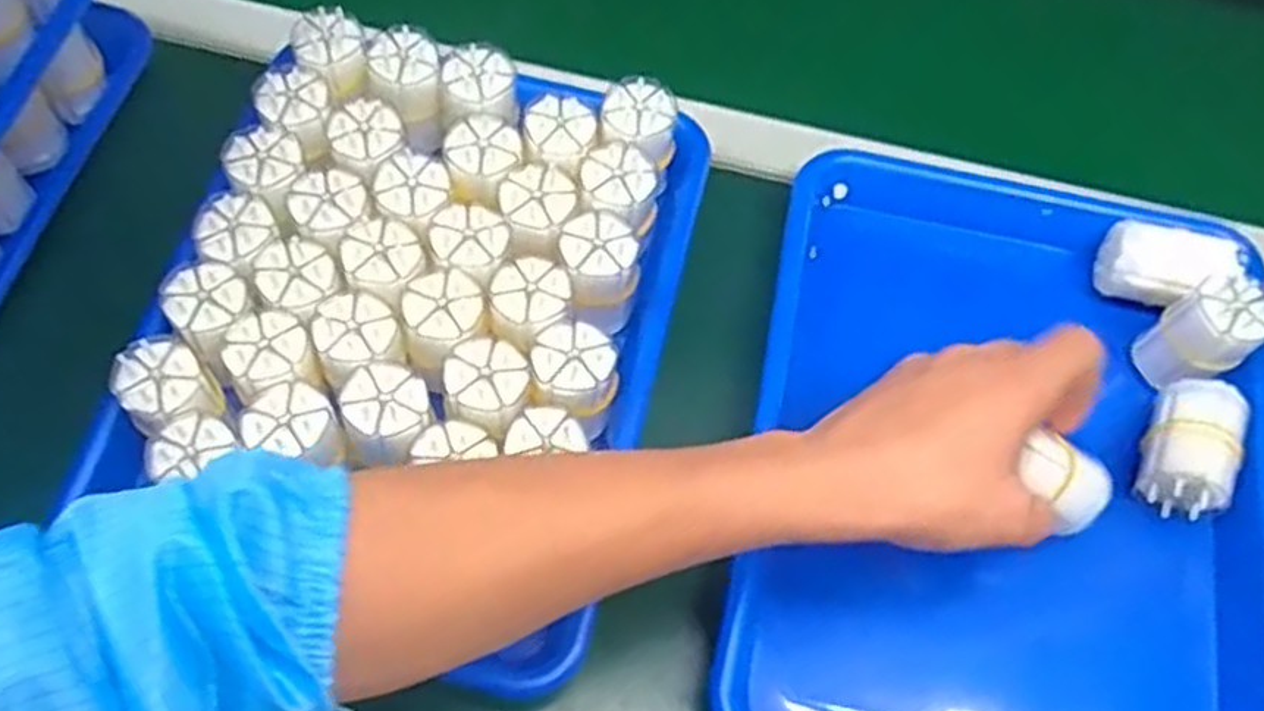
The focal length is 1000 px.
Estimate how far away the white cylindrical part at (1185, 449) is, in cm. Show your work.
Edges: (1189, 379), (1190, 520)
Real span ≈ 6.8 cm
Span in pixels = √((1190 − 1189)² + (520 − 379)²) = 141 px
Depth = focal length × real span ÷ span in pixels = 1000 × 6.8 ÷ 141 = 48.2 cm
